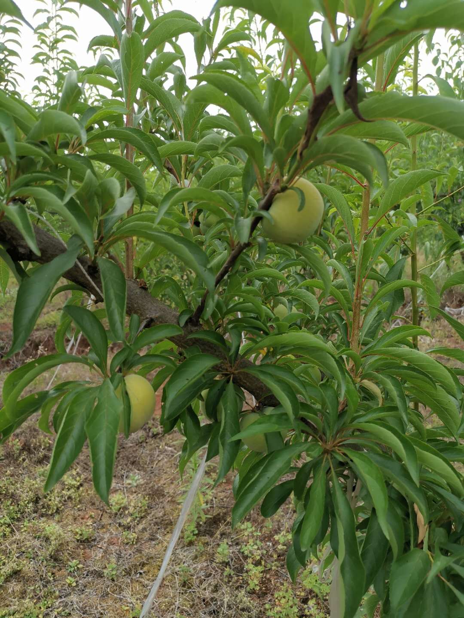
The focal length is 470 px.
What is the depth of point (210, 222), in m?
0.95
